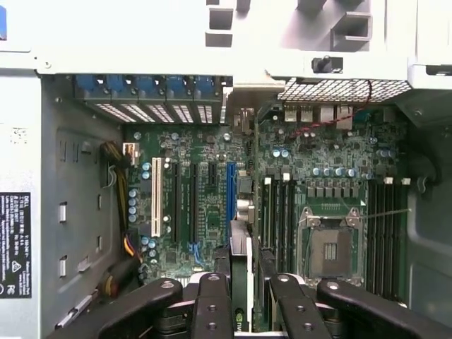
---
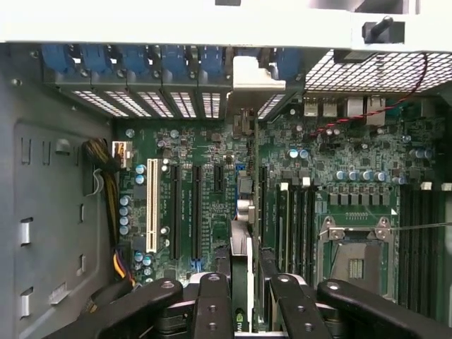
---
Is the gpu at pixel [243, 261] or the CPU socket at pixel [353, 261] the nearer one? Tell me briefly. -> Going with the gpu.
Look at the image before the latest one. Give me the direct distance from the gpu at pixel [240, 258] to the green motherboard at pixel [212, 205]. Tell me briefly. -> 178 millimetres or so.
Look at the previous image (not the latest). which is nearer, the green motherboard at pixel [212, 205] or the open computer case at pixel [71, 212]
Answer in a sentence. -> The open computer case is closer.
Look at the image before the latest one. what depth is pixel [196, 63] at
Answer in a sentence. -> It's about 164 millimetres away.
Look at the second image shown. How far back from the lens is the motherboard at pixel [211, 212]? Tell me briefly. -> Estimated at 267 millimetres.
